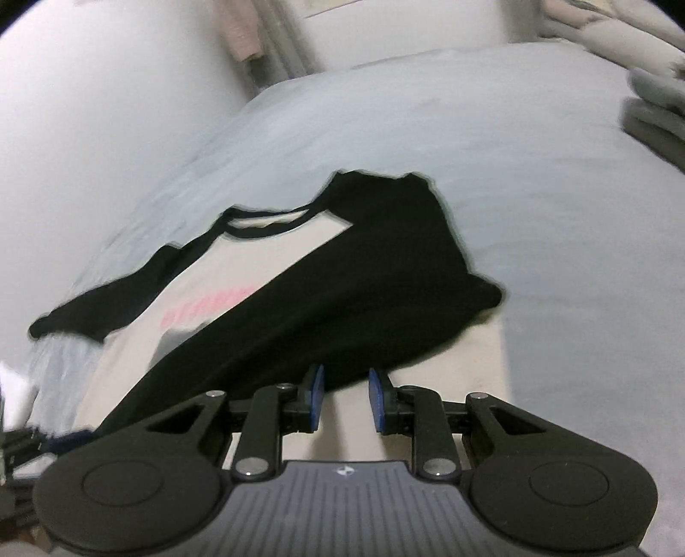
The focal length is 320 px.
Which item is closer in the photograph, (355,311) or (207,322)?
(355,311)

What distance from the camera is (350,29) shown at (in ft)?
5.50

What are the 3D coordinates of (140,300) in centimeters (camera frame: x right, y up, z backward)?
(-24.0, -0.4, -31.7)

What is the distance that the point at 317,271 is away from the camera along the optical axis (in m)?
0.23

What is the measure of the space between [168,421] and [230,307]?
0.613 ft

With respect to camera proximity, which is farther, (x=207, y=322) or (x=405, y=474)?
(x=207, y=322)

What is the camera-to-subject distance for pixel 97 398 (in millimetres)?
233

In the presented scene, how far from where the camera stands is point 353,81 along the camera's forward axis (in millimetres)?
809

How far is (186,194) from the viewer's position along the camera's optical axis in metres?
0.54

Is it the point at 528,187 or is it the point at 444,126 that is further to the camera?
the point at 444,126

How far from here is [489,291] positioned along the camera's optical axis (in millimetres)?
163

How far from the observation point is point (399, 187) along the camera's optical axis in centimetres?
25.6

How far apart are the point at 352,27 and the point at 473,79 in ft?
6.07

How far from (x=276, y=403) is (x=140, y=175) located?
65.26 inches

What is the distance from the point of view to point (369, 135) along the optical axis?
0.43 metres

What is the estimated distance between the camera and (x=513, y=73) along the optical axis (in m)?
0.52

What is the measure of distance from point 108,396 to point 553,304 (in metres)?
0.37

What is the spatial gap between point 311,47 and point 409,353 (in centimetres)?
246.2

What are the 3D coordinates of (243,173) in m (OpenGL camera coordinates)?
(-0.172, 0.208, -0.490)

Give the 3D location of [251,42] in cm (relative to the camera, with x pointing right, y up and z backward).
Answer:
(-61.8, 168.3, -153.3)

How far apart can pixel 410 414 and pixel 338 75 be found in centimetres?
126.8

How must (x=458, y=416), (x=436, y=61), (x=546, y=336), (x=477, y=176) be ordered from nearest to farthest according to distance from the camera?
(x=458, y=416) → (x=546, y=336) → (x=477, y=176) → (x=436, y=61)

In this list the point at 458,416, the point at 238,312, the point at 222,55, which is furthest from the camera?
the point at 222,55
